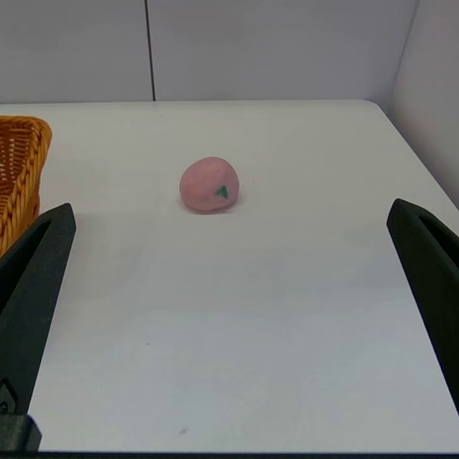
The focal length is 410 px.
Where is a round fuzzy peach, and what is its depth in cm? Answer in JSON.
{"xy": [208, 183], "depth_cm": 40.9}
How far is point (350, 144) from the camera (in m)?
0.539
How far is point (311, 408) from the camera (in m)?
0.261
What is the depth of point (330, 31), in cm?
58.8
